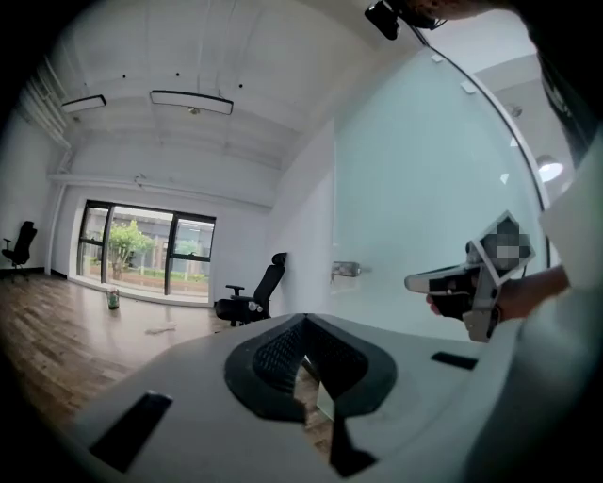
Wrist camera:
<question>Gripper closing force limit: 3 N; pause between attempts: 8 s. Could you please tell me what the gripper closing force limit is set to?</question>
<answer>3 N</answer>
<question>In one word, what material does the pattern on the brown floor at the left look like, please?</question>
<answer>Wood</answer>
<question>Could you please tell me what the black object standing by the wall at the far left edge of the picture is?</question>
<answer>It is a black office chair.</answer>
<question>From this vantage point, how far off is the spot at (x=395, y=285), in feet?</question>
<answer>1.7</answer>
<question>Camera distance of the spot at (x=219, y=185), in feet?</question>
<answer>8.4</answer>
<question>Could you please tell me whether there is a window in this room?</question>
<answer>Yes, there is a window in the room.</answer>
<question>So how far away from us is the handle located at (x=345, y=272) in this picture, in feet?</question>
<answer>2.4</answer>
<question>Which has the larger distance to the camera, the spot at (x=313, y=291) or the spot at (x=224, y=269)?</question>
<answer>spot at (x=224, y=269)</answer>
